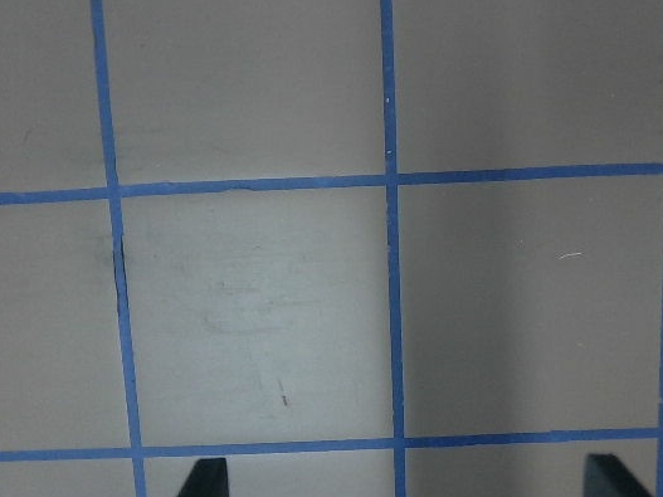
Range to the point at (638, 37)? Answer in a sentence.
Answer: The estimated depth of the point at (638, 37) from the camera is 476 millimetres.
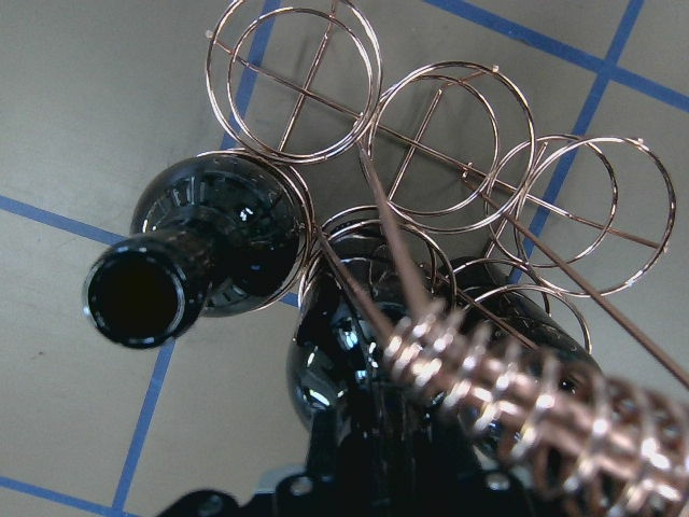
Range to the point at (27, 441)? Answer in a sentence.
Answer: The estimated depth of the point at (27, 441) from the camera is 413 millimetres.
